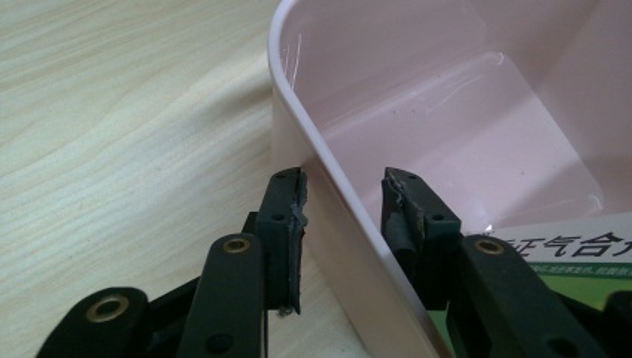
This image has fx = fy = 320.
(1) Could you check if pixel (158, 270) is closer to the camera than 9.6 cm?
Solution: Nope.
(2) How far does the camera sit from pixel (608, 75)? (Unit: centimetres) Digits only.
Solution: 19.6
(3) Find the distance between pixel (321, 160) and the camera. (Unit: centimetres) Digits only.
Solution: 7.9
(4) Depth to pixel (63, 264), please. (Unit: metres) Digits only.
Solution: 0.170
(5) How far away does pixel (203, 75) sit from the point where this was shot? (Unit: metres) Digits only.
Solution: 0.208
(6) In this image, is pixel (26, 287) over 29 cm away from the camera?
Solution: Nope.
